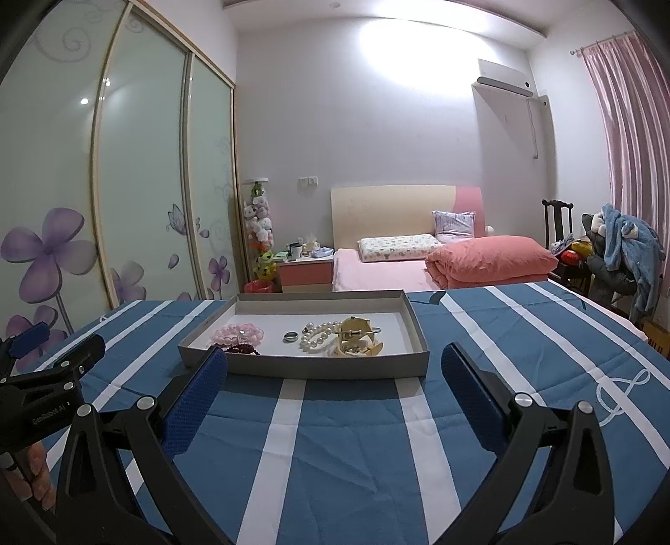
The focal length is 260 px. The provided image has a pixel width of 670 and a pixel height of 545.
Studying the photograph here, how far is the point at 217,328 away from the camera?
408 millimetres

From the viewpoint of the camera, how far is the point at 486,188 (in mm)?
2181

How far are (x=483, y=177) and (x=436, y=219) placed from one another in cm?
74.6

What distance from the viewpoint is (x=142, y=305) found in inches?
21.26

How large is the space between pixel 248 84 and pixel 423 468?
290.5cm

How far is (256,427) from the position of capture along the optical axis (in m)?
0.213

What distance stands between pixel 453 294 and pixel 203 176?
183.6 cm

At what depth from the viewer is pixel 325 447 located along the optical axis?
0.623ft

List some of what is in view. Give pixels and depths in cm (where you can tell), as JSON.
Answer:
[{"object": "dark red bead string", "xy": [243, 348]}, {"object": "ring", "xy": [291, 336]}, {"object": "pearl strand", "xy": [320, 336]}, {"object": "bed", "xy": [377, 273], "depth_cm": 165.9}, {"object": "grey tray", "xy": [310, 369], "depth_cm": 27.8}, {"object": "striped blue cloth", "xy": [344, 461], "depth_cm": 17.3}]

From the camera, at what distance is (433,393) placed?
24.2cm

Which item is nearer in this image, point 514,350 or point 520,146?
point 514,350

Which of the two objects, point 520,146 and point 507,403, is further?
point 520,146

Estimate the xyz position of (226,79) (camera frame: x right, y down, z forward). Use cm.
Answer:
(-101.3, -180.0, 175.0)

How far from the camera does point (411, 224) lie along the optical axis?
223.1cm

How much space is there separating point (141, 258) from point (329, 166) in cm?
174.1

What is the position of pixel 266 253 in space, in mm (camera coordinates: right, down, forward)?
(-607, -164, 2223)

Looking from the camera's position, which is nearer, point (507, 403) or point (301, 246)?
point (507, 403)

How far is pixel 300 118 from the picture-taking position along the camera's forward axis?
2.095m
